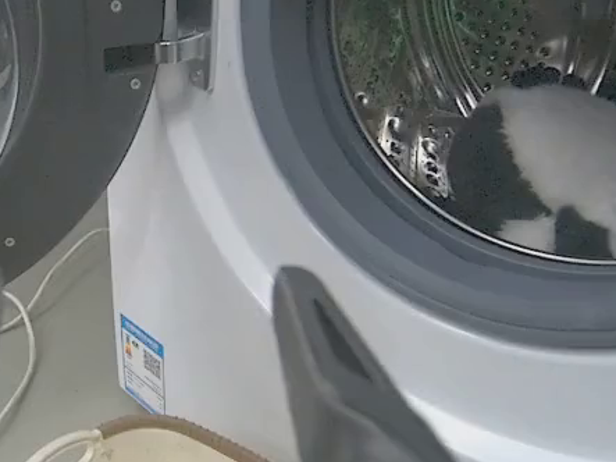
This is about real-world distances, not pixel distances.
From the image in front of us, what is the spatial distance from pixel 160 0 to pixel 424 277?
0.836 ft

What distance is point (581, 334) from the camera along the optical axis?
412 mm

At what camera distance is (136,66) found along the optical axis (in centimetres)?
49.0

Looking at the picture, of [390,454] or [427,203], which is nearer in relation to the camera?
[390,454]

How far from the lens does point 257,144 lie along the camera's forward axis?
1.684ft

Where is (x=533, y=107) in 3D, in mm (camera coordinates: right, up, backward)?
(175, 95, -620)

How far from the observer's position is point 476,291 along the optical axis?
1.463ft

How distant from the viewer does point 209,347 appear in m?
0.60

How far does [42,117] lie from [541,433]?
1.213ft

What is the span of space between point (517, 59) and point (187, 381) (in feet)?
1.33

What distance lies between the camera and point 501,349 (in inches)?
17.33

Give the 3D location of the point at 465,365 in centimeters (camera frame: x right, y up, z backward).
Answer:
(9.6, -8.4, -45.6)

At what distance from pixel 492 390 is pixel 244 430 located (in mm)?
236

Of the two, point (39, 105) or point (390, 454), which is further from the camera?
point (39, 105)

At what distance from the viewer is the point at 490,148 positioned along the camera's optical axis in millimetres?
626

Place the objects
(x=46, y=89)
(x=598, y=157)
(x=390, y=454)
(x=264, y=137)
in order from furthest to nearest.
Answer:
(x=598, y=157), (x=264, y=137), (x=46, y=89), (x=390, y=454)

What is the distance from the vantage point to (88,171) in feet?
1.63
